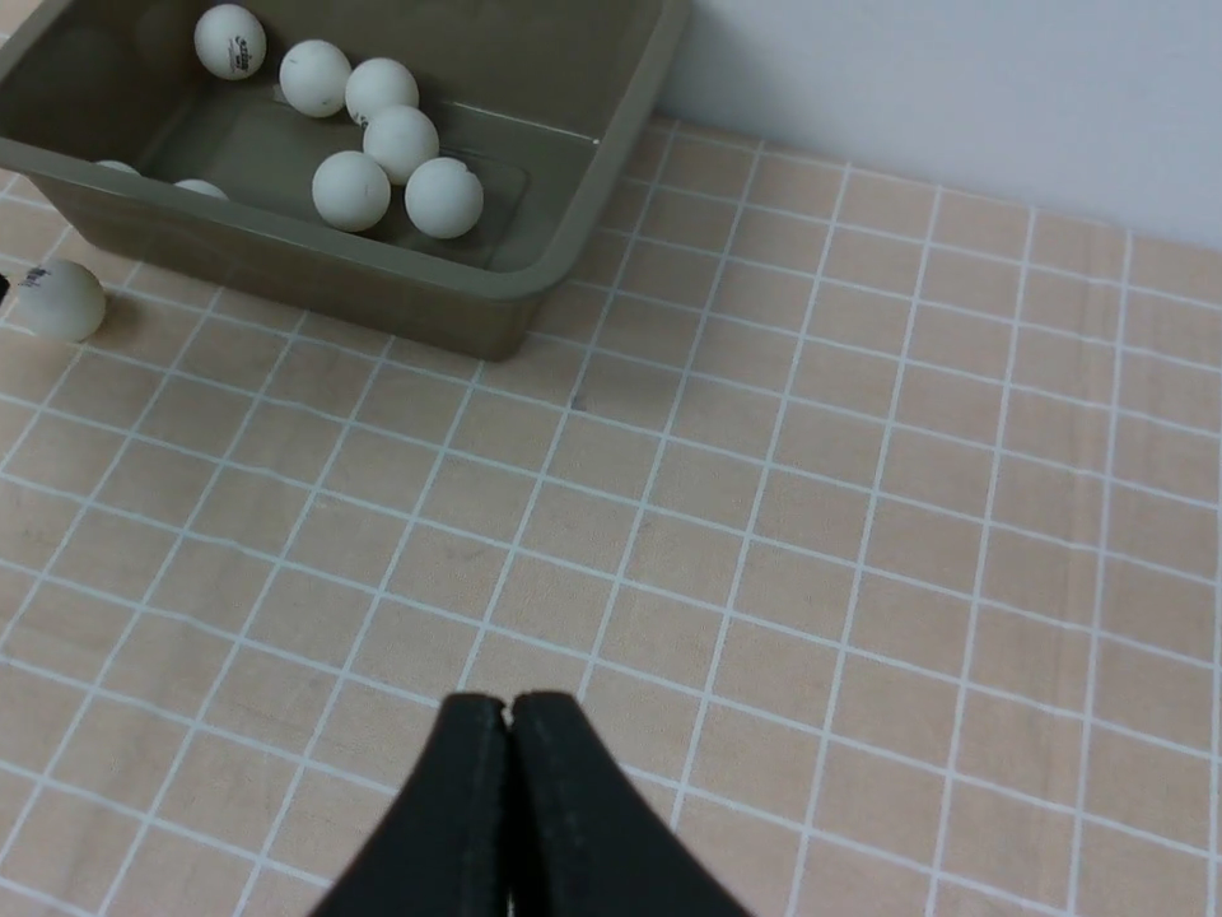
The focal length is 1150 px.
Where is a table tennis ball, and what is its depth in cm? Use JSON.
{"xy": [442, 189], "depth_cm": 57.6}
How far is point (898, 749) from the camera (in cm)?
45.4
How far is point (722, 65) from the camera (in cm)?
61.6
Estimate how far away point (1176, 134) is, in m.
0.549
